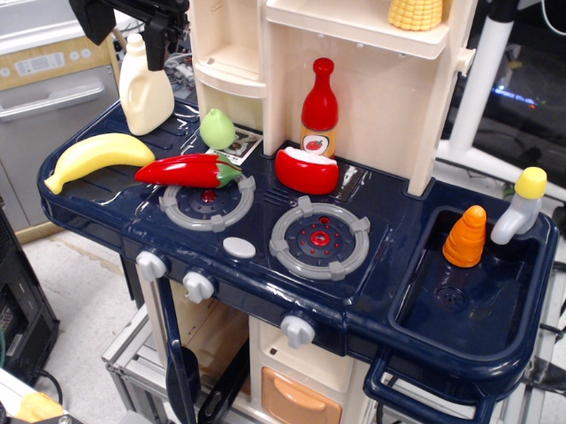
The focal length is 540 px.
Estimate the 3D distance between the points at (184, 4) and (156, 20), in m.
0.024
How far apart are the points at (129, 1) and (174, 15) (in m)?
0.037
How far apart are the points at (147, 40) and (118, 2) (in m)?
0.032
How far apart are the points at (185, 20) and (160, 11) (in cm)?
1.8
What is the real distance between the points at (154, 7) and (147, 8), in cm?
0.5
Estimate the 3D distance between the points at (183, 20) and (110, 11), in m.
0.083
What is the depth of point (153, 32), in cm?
36.3
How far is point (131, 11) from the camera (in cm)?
37.2
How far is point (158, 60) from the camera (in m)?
0.388
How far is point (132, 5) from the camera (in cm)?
36.8
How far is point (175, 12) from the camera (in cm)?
35.5
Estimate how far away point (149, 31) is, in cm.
36.4
